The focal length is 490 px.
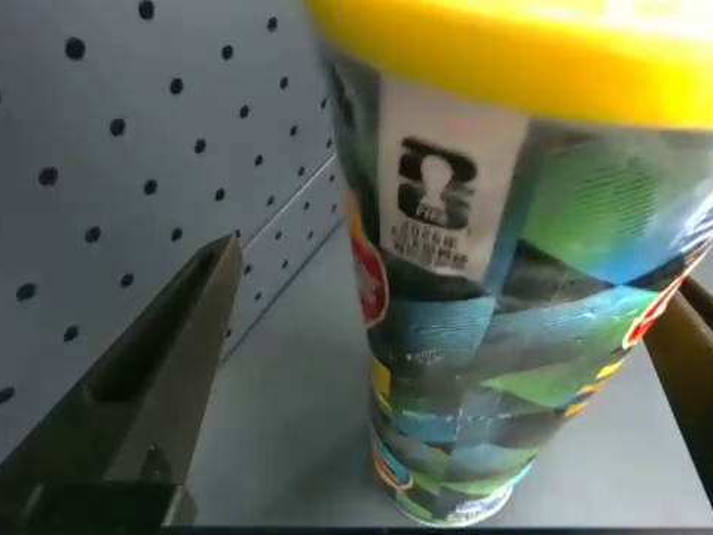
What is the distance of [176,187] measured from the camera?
0.194 metres

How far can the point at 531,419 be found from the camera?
10.5 cm

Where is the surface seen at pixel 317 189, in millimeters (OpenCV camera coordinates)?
(-22, -44, 281)

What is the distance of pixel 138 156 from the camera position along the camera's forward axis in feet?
0.576

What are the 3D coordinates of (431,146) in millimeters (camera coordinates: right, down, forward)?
(9, -14, 55)

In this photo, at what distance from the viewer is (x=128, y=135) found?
169 mm

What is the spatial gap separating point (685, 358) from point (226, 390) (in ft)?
0.693

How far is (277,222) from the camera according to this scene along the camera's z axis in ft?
0.845

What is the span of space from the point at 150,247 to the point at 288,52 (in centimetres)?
10.4

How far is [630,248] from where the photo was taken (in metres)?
0.060

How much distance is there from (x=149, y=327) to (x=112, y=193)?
0.096 metres

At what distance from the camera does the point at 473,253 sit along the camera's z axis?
0.065 meters

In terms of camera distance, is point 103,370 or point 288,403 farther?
point 288,403

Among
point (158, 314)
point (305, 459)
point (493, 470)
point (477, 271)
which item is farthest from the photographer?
point (305, 459)

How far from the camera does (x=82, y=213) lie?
16.6 centimetres

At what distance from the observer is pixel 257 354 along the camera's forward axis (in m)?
0.261

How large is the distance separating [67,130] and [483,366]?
0.460 ft

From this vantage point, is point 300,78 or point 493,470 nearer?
point 493,470

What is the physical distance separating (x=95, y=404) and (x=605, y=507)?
20.4 cm

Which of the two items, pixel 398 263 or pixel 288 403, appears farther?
pixel 288 403

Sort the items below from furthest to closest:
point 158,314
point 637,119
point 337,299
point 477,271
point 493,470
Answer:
point 337,299 → point 493,470 → point 158,314 → point 477,271 → point 637,119

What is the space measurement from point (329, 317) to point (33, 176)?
0.156 metres

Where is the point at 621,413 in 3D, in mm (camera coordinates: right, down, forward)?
(126, 70, 220)
